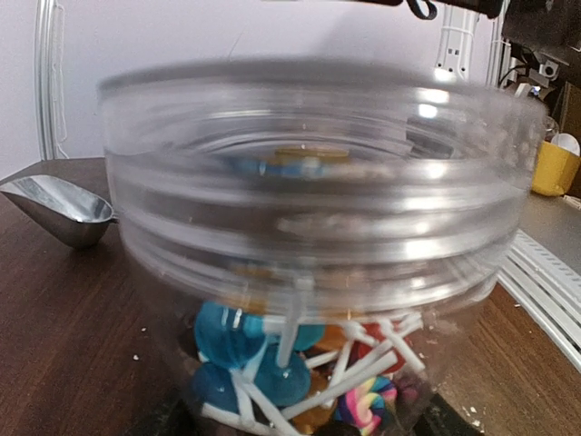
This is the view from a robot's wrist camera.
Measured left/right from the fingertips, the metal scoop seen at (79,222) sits 17 cm to the left.
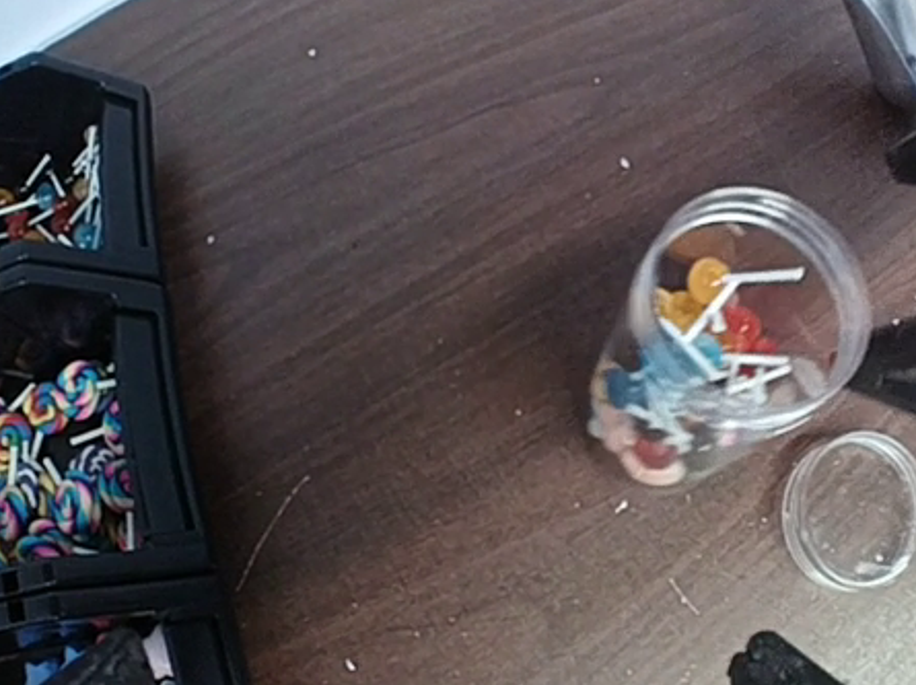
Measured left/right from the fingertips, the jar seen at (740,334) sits 9 cm to the right.
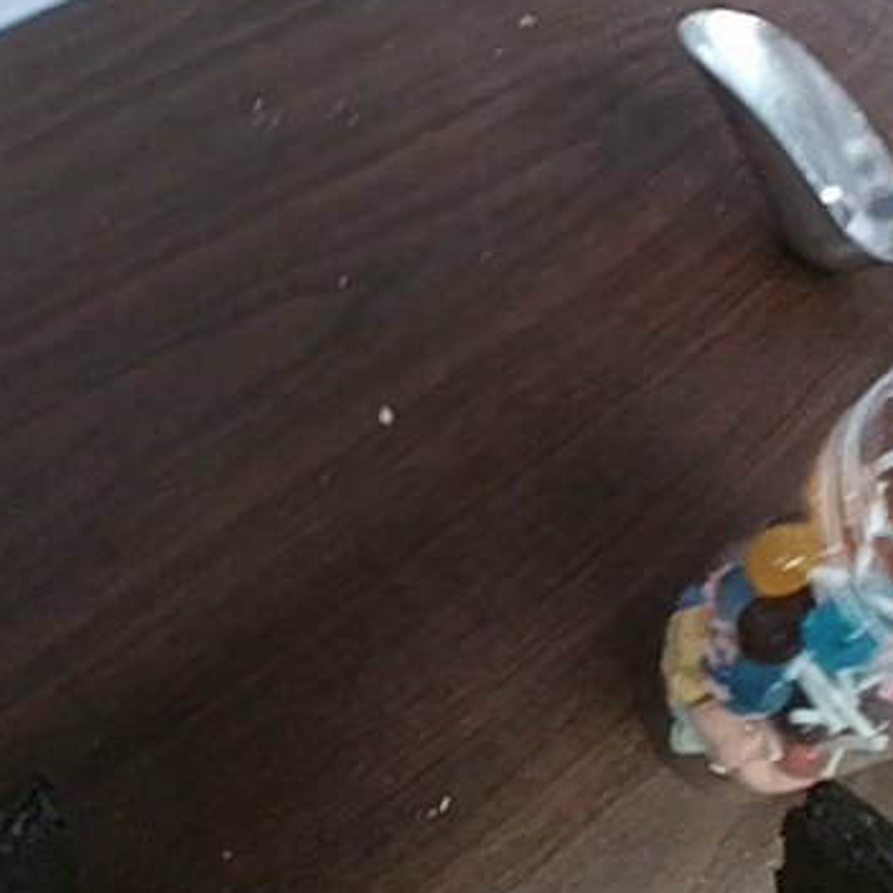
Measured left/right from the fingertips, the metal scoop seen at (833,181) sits 15 cm to the right.
